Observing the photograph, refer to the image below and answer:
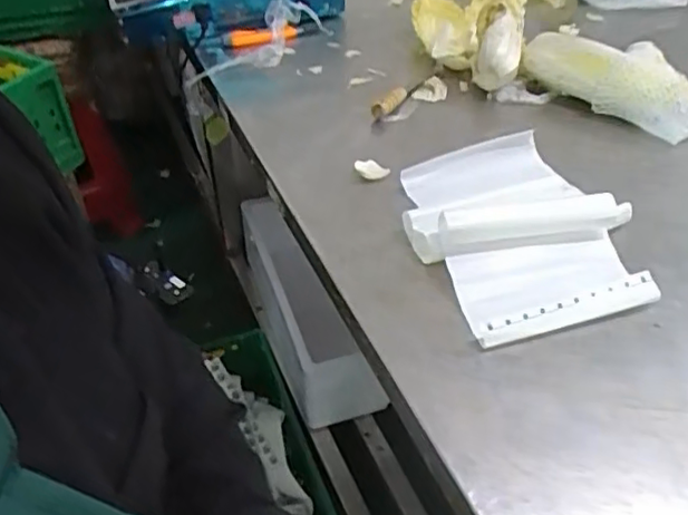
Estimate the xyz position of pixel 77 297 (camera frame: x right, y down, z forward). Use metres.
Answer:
(-0.097, 0.014, 0.248)

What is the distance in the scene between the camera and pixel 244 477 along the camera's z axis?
381 millimetres

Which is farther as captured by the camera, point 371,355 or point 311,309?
point 311,309

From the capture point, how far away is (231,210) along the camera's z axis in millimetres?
1809

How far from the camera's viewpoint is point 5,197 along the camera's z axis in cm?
23.2

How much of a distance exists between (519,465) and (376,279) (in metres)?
0.280

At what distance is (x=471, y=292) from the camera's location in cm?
78.4

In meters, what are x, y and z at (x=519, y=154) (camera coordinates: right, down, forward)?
(0.244, -0.144, 0.954)

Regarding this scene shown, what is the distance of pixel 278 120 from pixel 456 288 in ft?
1.689

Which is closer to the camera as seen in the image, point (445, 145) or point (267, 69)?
point (445, 145)

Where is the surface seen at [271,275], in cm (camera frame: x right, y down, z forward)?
(-17.1, 4.3, 161.5)

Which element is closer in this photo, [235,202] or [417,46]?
[417,46]

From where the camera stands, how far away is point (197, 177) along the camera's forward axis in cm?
235.7

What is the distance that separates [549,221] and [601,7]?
2.720 ft

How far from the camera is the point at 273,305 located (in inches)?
63.08

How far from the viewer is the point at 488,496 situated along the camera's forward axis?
597mm

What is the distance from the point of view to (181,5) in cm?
140.2

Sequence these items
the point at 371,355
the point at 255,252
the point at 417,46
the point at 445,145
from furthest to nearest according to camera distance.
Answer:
the point at 255,252 > the point at 417,46 > the point at 445,145 > the point at 371,355

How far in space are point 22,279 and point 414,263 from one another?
2.102 feet

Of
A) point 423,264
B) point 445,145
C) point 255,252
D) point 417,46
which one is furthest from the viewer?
point 255,252

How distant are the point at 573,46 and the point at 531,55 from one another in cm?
6.8

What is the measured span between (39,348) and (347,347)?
112.6cm

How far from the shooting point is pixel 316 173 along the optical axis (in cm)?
101.1
